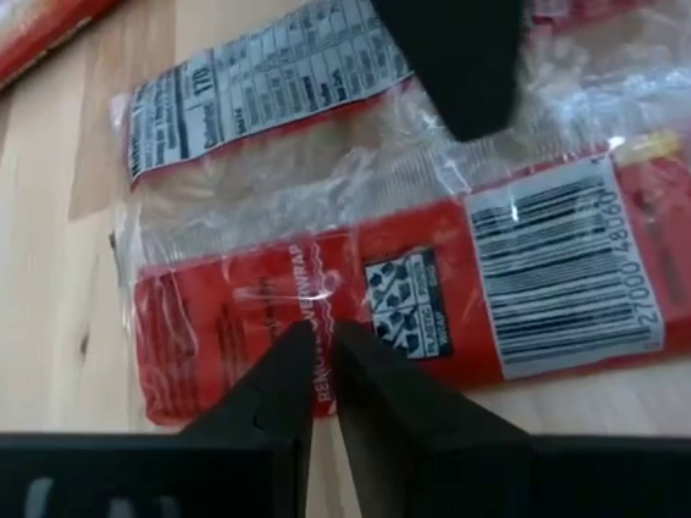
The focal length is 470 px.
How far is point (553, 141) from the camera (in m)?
0.095
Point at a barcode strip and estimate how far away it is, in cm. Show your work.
Location: (569, 294)
Edges: (541, 173), (586, 363)
Apparent size = √((586 − 541)² + (363 − 173)²) = 195 px
Actual size ≈ 3.7 cm
Distance from the camera = focal length × actual size / apparent size = 470 × 3.7 / 195 = 8.9 cm
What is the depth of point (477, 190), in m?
0.096
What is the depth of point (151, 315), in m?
0.115
